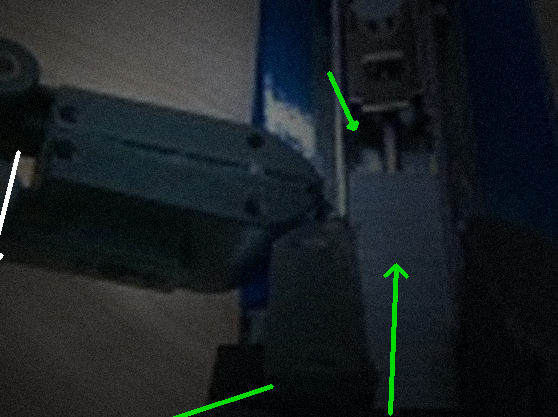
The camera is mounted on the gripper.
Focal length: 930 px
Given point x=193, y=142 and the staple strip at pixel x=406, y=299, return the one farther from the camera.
point x=193, y=142
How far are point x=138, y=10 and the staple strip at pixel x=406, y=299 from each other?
11.9 centimeters
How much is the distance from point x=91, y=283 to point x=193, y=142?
5.2 centimeters
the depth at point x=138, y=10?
19.8 centimeters
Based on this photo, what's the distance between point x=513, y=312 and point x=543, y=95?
8.7 centimeters
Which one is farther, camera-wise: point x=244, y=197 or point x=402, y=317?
point x=244, y=197
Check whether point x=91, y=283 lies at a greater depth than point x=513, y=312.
yep
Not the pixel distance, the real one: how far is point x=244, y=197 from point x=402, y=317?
3.8 centimeters
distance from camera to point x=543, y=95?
15.5 centimeters
